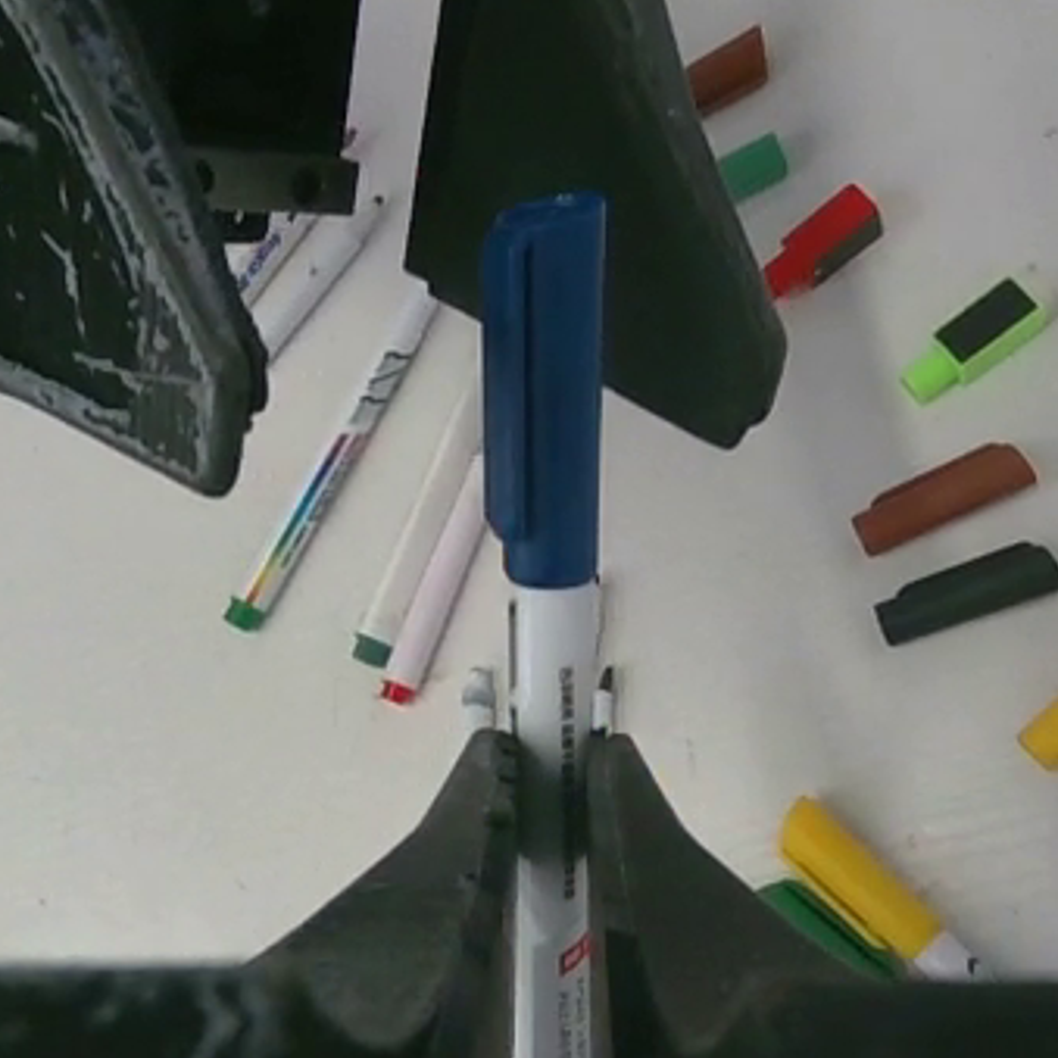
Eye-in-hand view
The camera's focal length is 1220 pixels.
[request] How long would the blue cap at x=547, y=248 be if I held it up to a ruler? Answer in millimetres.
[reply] 41 mm
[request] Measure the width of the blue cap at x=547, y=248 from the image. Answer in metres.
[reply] 0.012 m
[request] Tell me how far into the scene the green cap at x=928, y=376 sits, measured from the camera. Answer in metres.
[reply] 0.293 m
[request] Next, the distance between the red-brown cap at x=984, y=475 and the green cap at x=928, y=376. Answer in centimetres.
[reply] 3.0 cm
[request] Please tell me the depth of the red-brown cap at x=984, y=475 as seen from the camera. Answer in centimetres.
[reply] 28.0 cm
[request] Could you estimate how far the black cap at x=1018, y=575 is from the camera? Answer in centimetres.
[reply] 27.2 cm
